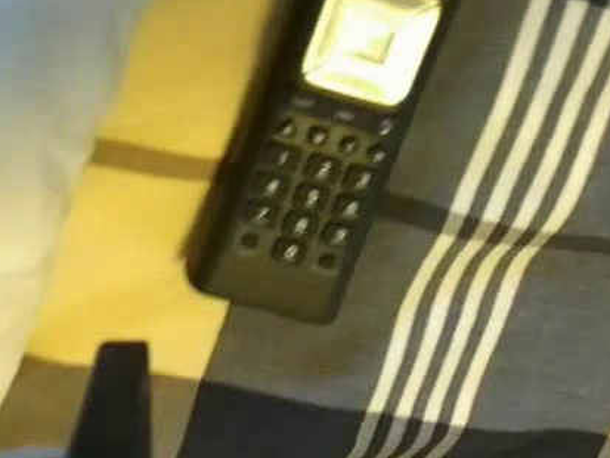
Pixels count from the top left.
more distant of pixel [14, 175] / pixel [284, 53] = pixel [284, 53]
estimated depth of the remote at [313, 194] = 12.9 inches
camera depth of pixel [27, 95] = 10.2 inches
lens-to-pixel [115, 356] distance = 5.8 inches
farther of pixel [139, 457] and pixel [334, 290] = pixel [334, 290]
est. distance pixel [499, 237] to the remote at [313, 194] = 2.9 inches
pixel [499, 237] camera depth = 14.4 inches
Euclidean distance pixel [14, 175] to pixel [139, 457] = 6.1 inches
